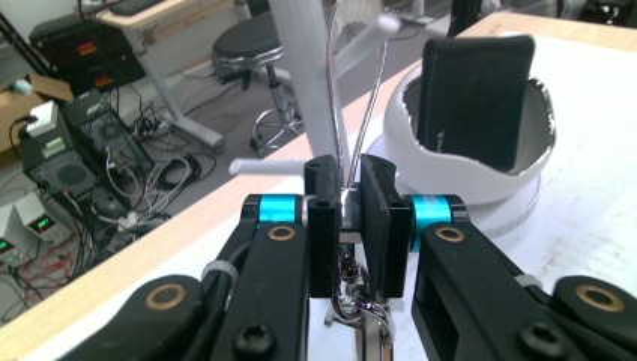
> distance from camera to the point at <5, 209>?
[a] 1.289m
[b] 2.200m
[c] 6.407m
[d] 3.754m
a
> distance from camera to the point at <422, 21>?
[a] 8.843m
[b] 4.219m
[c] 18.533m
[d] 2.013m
d
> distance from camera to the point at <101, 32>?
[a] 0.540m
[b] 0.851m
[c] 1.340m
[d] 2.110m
d
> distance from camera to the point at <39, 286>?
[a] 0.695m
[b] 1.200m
b
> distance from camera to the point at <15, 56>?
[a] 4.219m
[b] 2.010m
b
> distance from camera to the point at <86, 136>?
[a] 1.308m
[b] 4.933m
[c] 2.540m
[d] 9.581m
a
